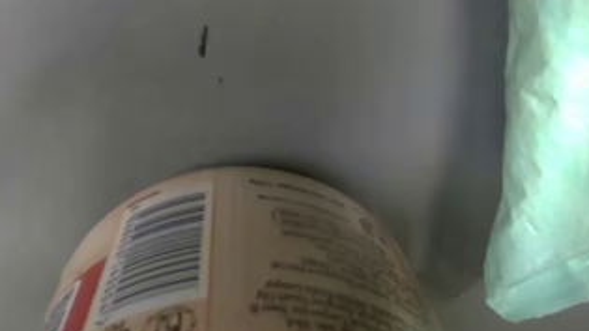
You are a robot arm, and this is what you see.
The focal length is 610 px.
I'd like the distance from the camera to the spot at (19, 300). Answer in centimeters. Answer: That's 11.3 cm.
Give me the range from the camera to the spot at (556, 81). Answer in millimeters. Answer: About 79 mm.
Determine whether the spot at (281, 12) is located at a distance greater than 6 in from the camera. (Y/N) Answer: N
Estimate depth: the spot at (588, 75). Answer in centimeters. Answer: Approximately 7.8 cm.
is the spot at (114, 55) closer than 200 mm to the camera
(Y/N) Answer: Y
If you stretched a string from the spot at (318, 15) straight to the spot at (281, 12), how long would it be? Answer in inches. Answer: About 0.2 in.
